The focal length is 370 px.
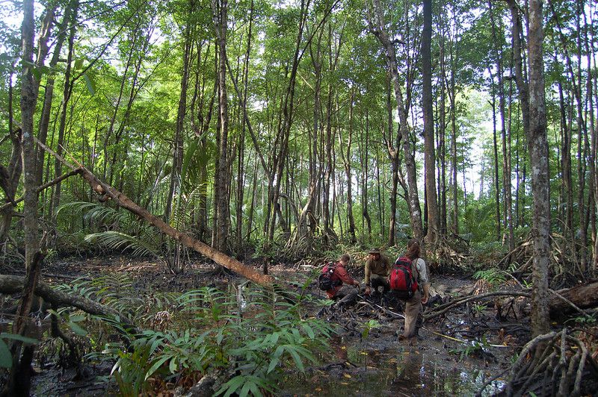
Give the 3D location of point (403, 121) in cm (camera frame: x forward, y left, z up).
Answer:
(885, -250, 185)

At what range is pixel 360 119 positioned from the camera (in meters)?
19.6

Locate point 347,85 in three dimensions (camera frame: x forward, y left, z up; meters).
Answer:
(15.42, -2.04, 4.73)

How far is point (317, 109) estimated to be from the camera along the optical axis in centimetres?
1436

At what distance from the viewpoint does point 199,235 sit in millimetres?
13172

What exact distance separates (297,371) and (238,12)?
1206cm

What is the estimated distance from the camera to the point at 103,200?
333cm

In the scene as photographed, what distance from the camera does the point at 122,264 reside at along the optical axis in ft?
37.4

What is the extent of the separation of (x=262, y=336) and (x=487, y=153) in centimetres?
3637

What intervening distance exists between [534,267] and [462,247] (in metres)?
8.96

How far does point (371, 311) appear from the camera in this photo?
6953mm

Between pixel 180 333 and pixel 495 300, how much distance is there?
18.0ft

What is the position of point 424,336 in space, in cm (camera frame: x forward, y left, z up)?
(571, -195, -214)

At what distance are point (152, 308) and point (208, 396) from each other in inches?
135

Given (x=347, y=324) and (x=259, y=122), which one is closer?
(x=347, y=324)

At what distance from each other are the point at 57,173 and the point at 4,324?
11.7 meters

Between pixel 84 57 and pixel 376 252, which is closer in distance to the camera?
pixel 84 57

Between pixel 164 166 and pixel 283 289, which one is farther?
pixel 164 166

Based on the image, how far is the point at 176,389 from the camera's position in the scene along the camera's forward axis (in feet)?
9.26

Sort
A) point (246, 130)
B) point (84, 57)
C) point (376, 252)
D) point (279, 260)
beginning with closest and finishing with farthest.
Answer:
point (84, 57)
point (376, 252)
point (279, 260)
point (246, 130)

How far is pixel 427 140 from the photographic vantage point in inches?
391

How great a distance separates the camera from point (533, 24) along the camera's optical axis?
13.6 ft

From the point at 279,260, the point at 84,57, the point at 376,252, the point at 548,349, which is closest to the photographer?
the point at 84,57
